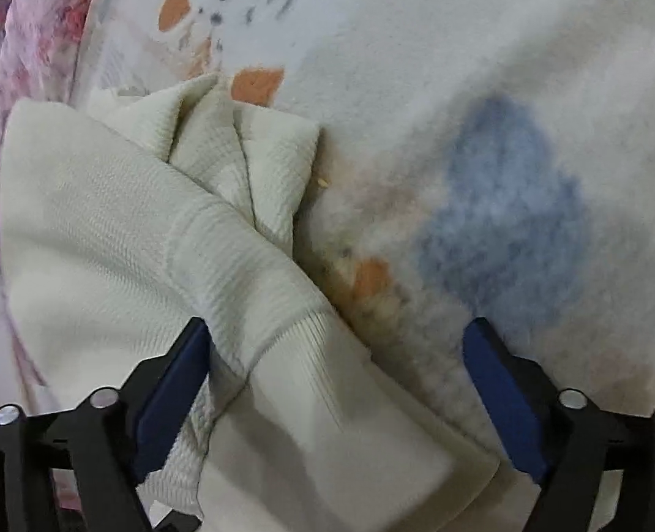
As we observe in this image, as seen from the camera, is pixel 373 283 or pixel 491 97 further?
pixel 373 283

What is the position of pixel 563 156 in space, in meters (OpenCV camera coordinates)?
(0.073, -0.032, 0.097)

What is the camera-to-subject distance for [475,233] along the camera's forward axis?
11.9 centimetres

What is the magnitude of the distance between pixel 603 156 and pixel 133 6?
0.435 metres

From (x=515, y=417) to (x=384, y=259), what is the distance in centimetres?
7.8

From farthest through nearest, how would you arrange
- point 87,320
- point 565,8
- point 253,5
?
point 253,5, point 87,320, point 565,8

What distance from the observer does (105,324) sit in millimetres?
131

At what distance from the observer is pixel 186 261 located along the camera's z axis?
0.402 feet

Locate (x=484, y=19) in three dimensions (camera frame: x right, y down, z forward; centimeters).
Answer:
(5.4, -8.3, 10.0)

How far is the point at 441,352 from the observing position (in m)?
0.134

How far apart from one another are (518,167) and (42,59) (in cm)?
72.2

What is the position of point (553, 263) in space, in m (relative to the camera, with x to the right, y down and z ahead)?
(0.072, 0.001, 0.105)

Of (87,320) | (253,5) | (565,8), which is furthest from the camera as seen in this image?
(253,5)

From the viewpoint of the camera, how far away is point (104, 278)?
5.30 inches

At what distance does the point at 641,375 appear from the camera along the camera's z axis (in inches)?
3.45

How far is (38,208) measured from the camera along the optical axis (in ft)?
0.437

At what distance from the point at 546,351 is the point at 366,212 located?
3.34 inches

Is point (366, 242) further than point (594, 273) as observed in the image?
Yes

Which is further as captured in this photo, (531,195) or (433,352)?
(433,352)

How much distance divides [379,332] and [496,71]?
0.352 feet

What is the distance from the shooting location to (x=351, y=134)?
0.142 m

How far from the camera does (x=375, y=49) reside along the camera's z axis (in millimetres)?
128

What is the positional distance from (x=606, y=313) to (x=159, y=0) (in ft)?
1.263
